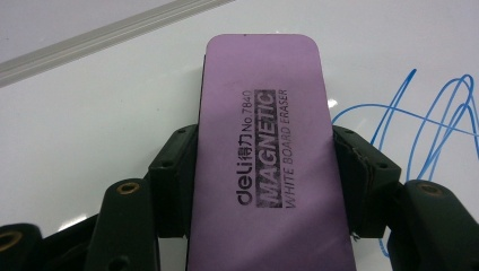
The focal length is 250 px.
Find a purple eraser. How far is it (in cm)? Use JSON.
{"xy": [270, 225], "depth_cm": 7.2}
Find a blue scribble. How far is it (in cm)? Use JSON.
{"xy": [466, 110], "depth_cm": 12.8}
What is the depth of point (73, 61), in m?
0.146
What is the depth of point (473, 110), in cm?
12.8
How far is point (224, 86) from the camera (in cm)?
9.2
